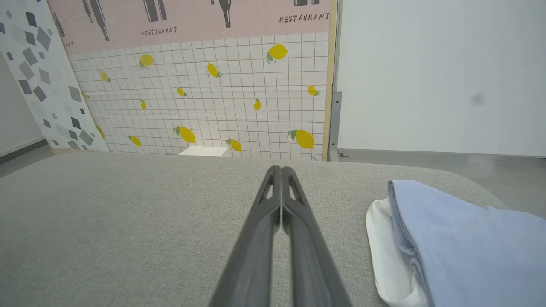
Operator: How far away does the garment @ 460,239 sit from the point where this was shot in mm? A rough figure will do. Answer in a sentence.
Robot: From where the picture was taken, the garment @ 460,239 is about 211 mm away.
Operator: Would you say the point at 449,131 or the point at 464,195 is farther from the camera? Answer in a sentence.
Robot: Between the point at 449,131 and the point at 464,195, the one lying at greater depth is the point at 449,131.
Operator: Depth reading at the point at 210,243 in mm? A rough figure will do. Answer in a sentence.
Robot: The z-distance from the camera to the point at 210,243 is 259 mm.
